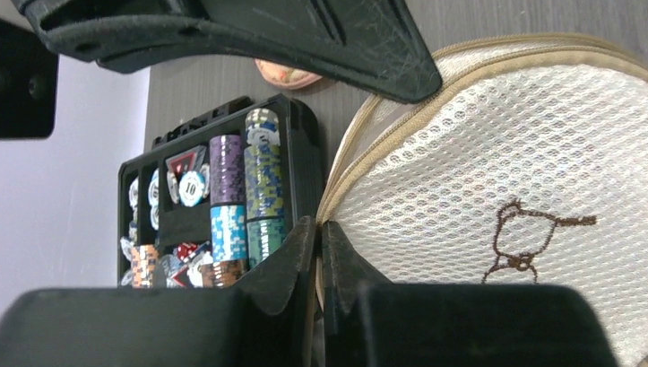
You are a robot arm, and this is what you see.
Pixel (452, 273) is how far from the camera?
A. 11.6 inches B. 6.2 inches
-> B. 6.2 inches
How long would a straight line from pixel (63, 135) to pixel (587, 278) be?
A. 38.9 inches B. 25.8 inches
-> B. 25.8 inches
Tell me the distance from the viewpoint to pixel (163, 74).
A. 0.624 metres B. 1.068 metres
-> A. 0.624 metres
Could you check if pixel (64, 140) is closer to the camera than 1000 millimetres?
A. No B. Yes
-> B. Yes
